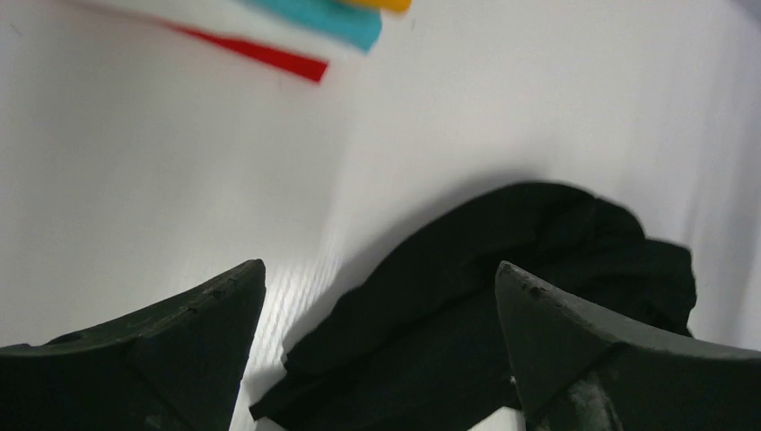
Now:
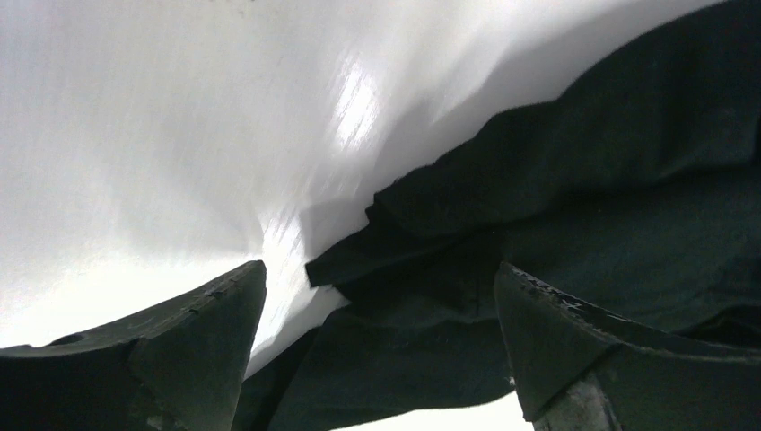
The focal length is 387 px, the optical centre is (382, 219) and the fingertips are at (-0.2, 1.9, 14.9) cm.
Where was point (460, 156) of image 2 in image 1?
[326, 324]
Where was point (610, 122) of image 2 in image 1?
[395, 290]
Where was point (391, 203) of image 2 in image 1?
[296, 358]
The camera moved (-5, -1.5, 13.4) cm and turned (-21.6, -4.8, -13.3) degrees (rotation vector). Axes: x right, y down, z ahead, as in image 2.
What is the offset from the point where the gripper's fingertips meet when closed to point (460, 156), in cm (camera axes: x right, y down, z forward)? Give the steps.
Same point in image 1: (326, 324)
Lens distortion: small
With the camera's turn undone = (326, 324) rotated by (21.6, 4.8, 13.3) degrees = (355, 165)
Shift in x = 355 - 460 = -105 px
Pixels from centre = 355 - 382 = -27 px
Depth = (focal length * move right - pixels from centre * move ahead) / shift = (387 * (-5) - (-27) * 13.4) / (-105) = (-1935 - (-361.8)) / (-105) = -1573.2 / (-105) = 15.0 cm
Right of the camera = (x - centre x) * depth / focal length = (460 - 382) * 15.0 / 387 = 3.0 cm
Down from the camera = (y - centre y) * depth / focal length = (156 - 219) * 15.0 / 387 = -2.4 cm
Offset = (right, down, depth) - fingertips = (3.0, -2.4, 15.0) - (-0.2, 1.9, 14.9) = (3.2, -4.3, 0.1) cm
Would closing now pinch that exact spot? no
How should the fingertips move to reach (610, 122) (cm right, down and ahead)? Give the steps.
Same point in image 1: (395, 290)
Lens distortion: small
With the camera's turn undone = (395, 290) rotated by (21.6, 4.8, 13.3) degrees = (428, 149)
Shift in x = 428 - 610 = -182 px
Pixels from centre = 428 - 382 = 46 px
Depth = (focal length * move right - pixels from centre * move ahead) / shift = (387 * (-5) - 46 * 13.4) / (-182) = (-1935 - 616.4) / (-182) = -2551.4 / (-182) = 14.0 cm
Right of the camera = (x - centre x) * depth / focal length = (610 - 382) * 14.0 / 387 = 8.2 cm
Down from the camera = (y - centre y) * depth / focal length = (122 - 219) * 14.0 / 387 = -3.5 cm
Offset = (right, down, depth) - fingertips = (8.2, -3.5, 14.0) - (-0.2, 1.9, 14.9) = (8.4, -5.4, -0.9) cm
Would closing now pinch that exact spot? no
